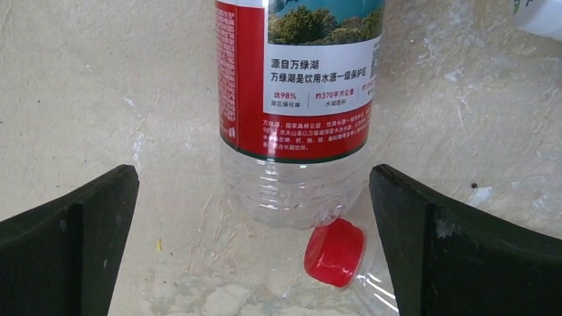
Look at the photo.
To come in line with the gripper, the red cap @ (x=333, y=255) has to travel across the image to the left.
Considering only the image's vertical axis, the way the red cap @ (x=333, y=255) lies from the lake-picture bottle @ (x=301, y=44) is down.
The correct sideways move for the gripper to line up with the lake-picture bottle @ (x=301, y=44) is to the right.
